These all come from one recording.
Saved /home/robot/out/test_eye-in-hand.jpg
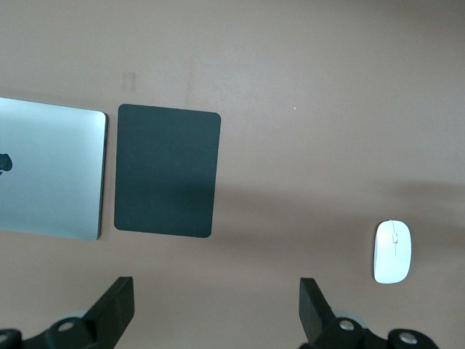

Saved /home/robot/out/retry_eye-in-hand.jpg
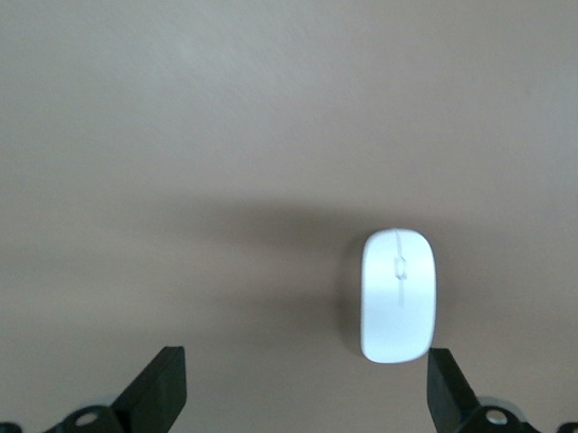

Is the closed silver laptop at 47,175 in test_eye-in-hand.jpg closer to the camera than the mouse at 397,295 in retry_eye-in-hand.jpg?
No.
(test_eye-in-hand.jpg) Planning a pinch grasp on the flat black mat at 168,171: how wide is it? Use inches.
6.3
